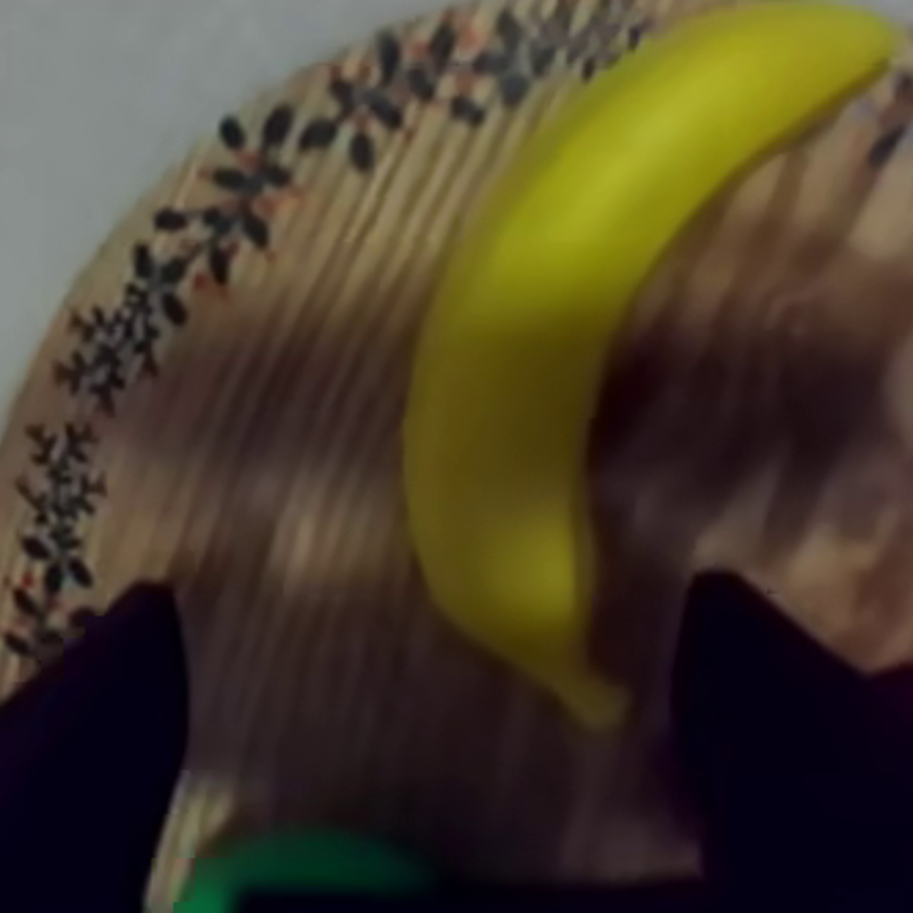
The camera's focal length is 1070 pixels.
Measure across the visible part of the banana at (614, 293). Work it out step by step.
Real size ≈ 13.6 cm
Edge pixels: (473, 640), (731, 8)
Size in pixels = √((731 − 473)² + (640 − 8)²) = 683 px
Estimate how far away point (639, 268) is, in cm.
19.6
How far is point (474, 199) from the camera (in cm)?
22.9
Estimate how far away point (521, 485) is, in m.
0.201
